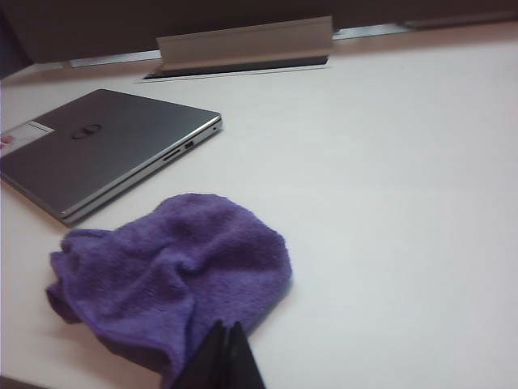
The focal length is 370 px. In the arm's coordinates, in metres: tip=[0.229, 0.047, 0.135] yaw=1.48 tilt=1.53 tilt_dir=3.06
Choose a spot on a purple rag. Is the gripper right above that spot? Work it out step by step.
Purple rag: pixel (174, 276)
Spot straight below the gripper: below the picture
Offset right in the picture ≈ -0.067 m
Offset up in the picture ≈ 0.111 m
Picture right, in the arm's axes = (cos(yaw), sin(yaw)) = (cos(1.48), sin(1.48)) = (0.091, 0.996)
Picture up, in the arm's axes = (-sin(yaw), cos(yaw)) = (-0.996, 0.091)
Move = offset right * picture right + offset up * picture up = -0.067 * (0.091, 0.996) + 0.111 * (-0.996, 0.091) = (-0.117, -0.057) m
Target = tip + move = (0.229, 0.047) + (-0.117, -0.057) = (0.112, -0.010) m
Length of the move = sqrt((-0.117)^2 + (-0.057)^2) = 0.130 m
Lined up (within 0.02 m)? 0.130 >= 0.02, so no
